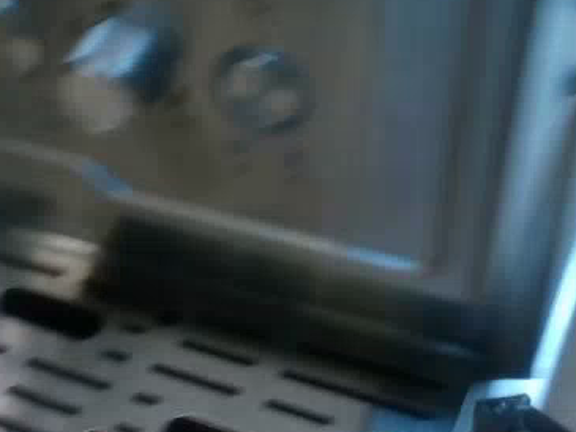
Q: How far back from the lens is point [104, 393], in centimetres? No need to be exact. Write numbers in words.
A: Forty-one centimetres
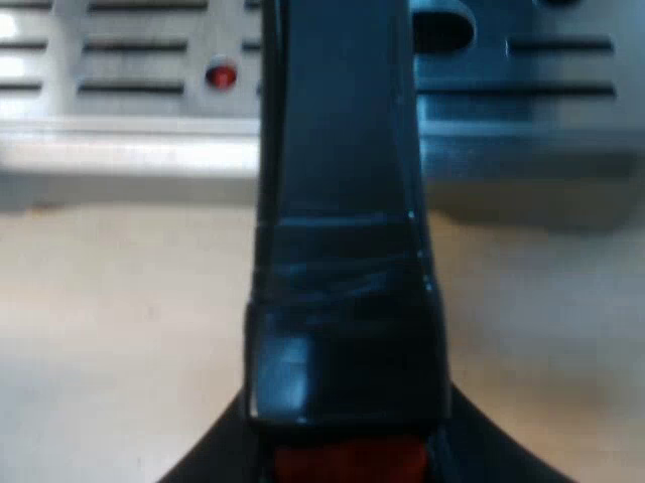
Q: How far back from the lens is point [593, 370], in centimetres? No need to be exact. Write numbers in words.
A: Twenty-four centimetres
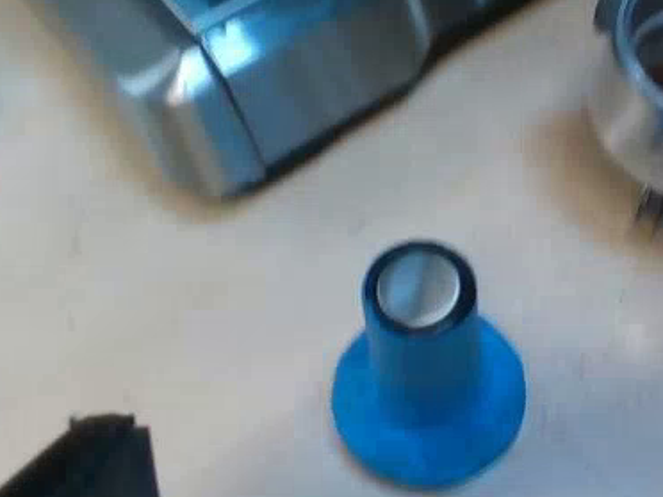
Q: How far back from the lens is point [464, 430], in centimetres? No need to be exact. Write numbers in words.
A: Twenty-seven centimetres
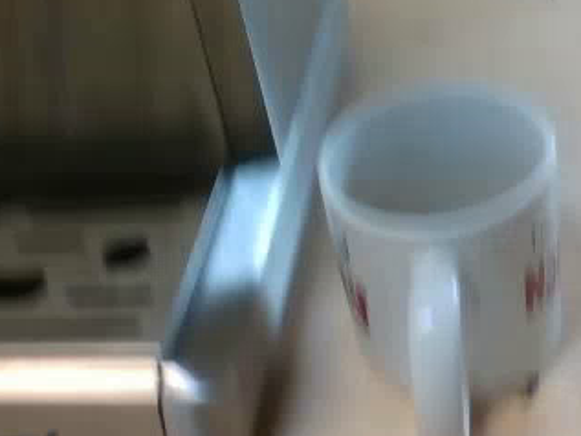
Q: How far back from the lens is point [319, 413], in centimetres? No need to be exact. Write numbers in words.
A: Forty-two centimetres
